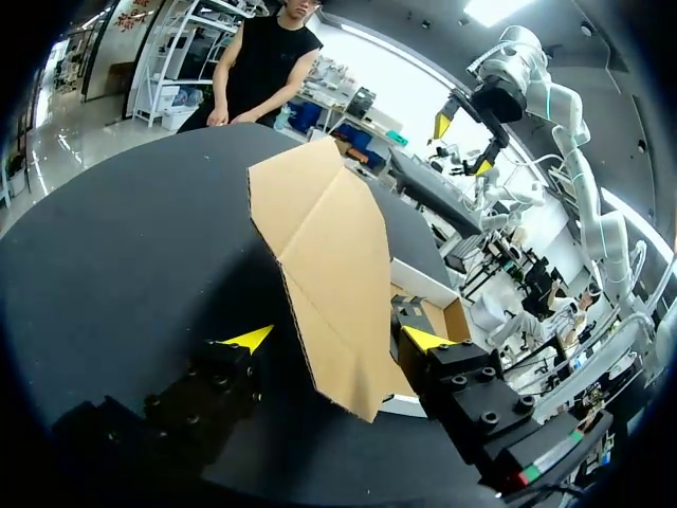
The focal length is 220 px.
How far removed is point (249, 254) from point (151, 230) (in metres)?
0.120

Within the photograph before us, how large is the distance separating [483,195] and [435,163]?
8.675 feet

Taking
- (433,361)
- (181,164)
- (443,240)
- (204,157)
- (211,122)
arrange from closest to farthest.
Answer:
(433,361)
(181,164)
(204,157)
(211,122)
(443,240)

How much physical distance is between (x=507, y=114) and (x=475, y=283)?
8.124 ft

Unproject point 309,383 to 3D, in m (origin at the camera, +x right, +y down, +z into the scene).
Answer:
(-0.026, 0.113, 0.162)

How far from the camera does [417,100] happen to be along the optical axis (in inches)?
143.44

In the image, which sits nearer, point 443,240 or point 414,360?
point 414,360

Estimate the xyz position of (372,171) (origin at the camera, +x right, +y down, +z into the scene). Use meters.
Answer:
(0.638, -1.513, 4.203)

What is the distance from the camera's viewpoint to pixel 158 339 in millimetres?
118

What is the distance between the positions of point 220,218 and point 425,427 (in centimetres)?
33.7

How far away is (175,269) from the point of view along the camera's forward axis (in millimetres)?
169

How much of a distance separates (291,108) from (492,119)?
4452 millimetres

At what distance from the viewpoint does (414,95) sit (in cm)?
361.1

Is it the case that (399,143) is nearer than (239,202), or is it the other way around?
(239,202)

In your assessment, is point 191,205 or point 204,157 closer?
point 191,205

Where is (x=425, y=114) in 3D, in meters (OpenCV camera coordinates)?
(1.758, -2.762, 3.777)

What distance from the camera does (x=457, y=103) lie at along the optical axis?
0.267 metres

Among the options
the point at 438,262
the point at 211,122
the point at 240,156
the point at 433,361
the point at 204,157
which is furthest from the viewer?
the point at 211,122

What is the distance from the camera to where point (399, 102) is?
3.750 m

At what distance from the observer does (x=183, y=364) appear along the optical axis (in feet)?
0.388

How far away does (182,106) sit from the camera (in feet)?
6.243

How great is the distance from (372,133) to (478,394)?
182.95 inches

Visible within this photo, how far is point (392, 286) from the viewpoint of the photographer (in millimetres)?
323
